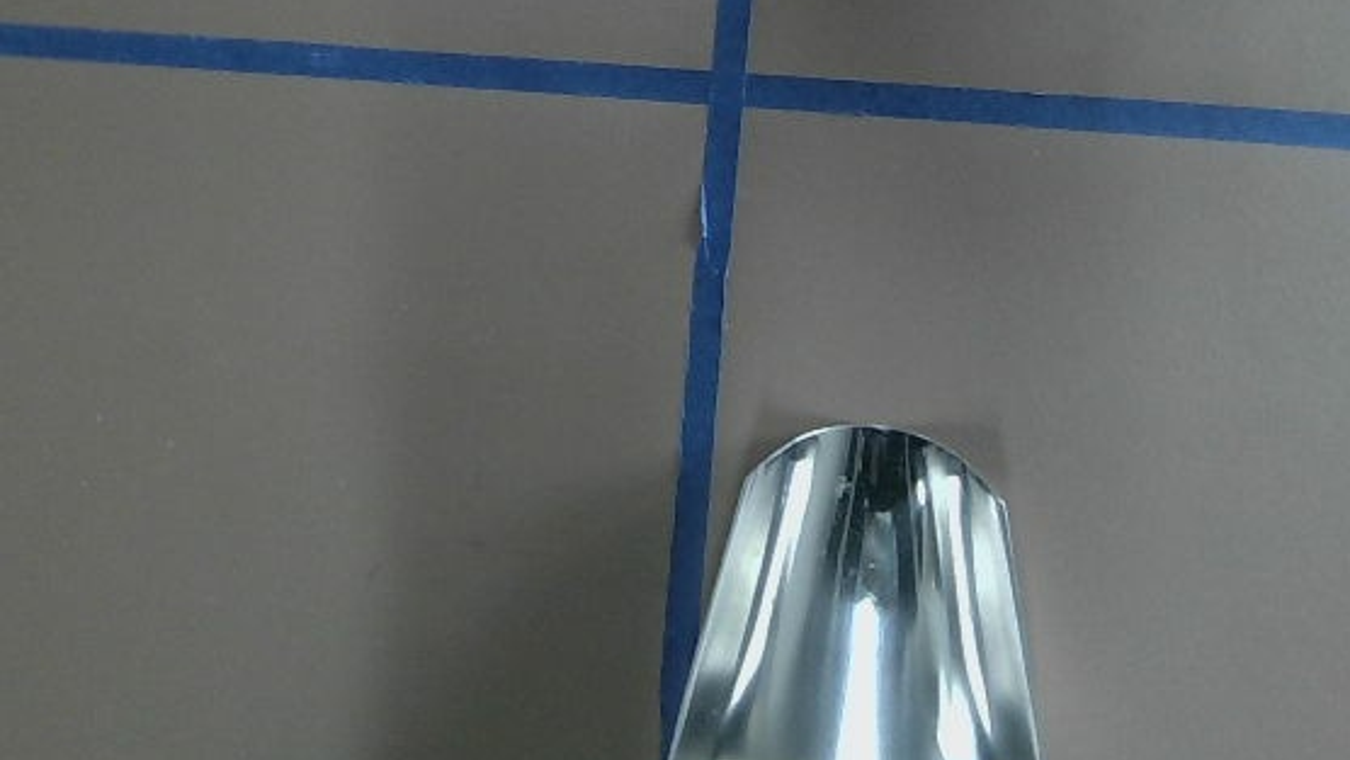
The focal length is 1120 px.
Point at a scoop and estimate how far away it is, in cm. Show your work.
Position in the image: (853, 630)
Edges: (705, 625), (1020, 625)
Size in the image = 1020 - 705 = 315 px
True size ~ 8.6 cm
Distance from the camera = focal length * true size / size in the image = 1120 * 8.6 / 315 = 30.6 cm
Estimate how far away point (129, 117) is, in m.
0.34
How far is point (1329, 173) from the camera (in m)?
0.32
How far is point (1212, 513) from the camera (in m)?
0.32
